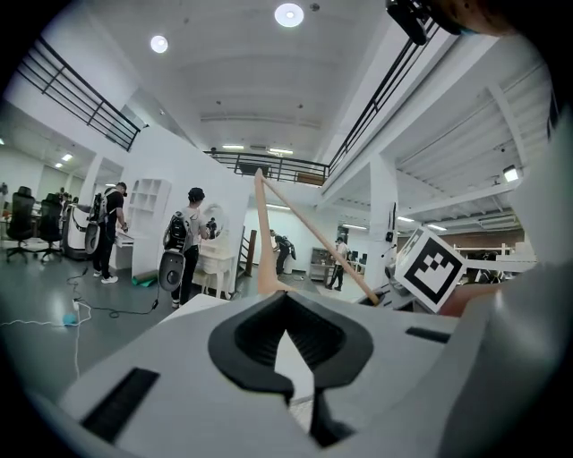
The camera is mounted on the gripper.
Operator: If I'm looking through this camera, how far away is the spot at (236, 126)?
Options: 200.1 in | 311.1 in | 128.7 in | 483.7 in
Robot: 200.1 in
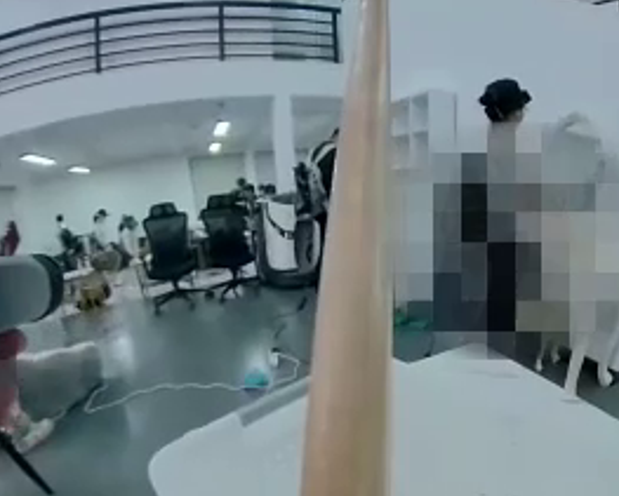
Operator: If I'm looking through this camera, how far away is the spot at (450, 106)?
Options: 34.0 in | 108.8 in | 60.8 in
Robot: 108.8 in
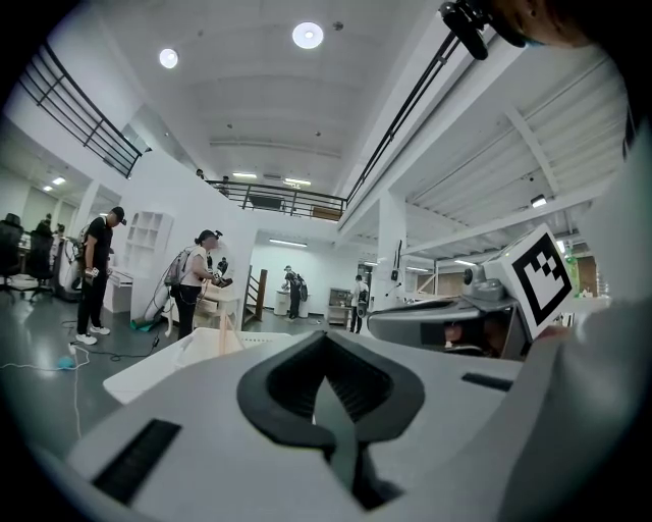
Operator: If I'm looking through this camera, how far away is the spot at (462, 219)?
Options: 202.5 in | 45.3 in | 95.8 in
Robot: 95.8 in
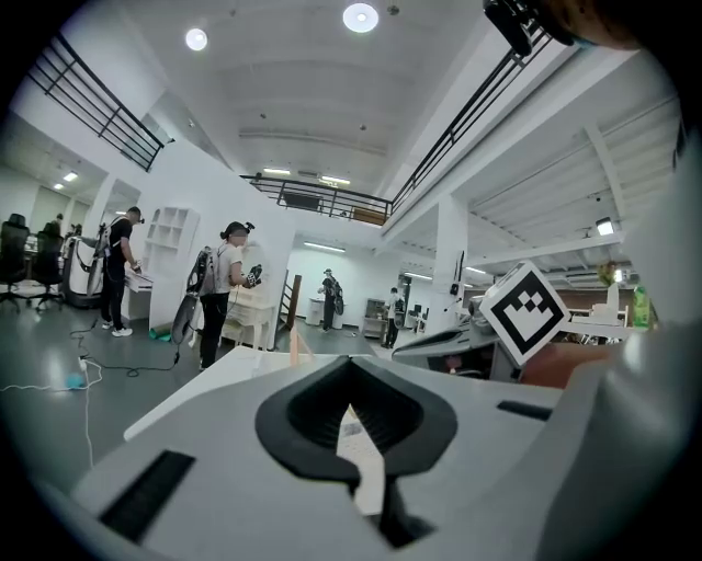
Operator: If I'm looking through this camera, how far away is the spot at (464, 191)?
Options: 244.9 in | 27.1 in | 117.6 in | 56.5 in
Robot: 56.5 in
